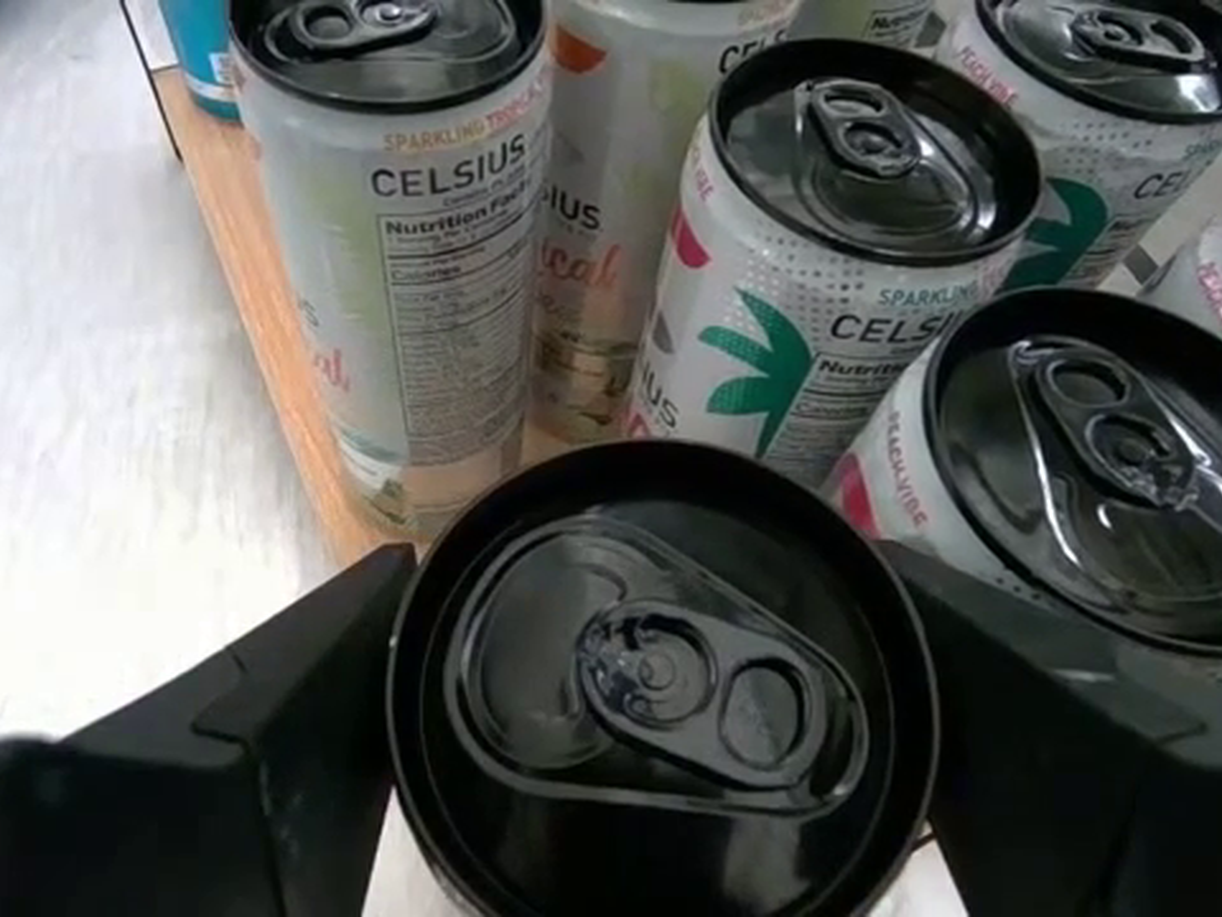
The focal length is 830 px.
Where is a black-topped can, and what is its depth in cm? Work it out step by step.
Pixel: (663, 699)
Opposite edges: (390, 680), (930, 676)
Apparent size = √((930 − 390)² + (680 − 676)²) = 540 px
True size ≈ 5.3 cm
Distance from the camera = focal length × true size / apparent size = 830 × 5.3 / 540 = 8.1 cm
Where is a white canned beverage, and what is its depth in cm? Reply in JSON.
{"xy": [861, 169], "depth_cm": 13.3}
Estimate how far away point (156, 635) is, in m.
0.28
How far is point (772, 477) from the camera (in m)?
0.09
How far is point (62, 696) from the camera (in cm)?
26.7
